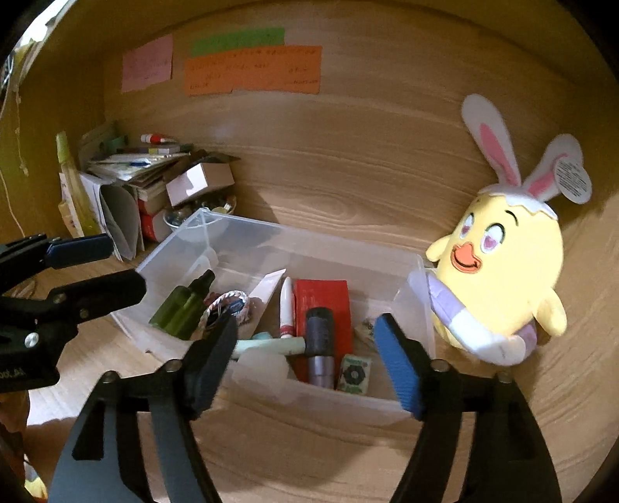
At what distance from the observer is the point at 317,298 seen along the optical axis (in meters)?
0.24

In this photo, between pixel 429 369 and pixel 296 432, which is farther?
pixel 296 432

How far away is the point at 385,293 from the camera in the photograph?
27.1 cm

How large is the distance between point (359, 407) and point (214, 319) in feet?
0.51

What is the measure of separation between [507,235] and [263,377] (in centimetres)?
21.8

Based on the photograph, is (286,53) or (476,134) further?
(286,53)

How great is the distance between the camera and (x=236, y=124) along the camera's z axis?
288 millimetres

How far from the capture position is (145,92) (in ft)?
0.90

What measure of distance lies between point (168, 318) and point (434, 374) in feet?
0.70

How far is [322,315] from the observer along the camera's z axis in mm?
202

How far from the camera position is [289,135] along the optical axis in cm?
28.2

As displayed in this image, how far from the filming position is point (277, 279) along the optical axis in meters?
0.26

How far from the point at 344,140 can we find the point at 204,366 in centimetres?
27.5

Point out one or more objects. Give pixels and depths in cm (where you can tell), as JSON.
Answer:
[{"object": "pale mint stick", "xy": [270, 346], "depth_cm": 19.0}, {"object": "small green-and-black card", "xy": [354, 375], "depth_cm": 18.6}, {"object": "red packet", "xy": [321, 299], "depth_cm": 23.9}, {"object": "clear plastic bin", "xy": [420, 279]}, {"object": "wooden desk", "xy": [309, 443], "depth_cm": 14.9}, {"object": "small woven dish", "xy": [225, 304], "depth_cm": 22.6}]

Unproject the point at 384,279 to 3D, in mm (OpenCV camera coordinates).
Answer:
(85, 31, 260)

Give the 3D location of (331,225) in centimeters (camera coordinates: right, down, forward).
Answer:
(3.2, -3.7, 34.0)

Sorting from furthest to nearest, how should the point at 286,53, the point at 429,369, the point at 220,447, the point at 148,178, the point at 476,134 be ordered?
the point at 148,178, the point at 286,53, the point at 476,134, the point at 220,447, the point at 429,369

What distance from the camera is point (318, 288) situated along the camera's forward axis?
24.8 centimetres
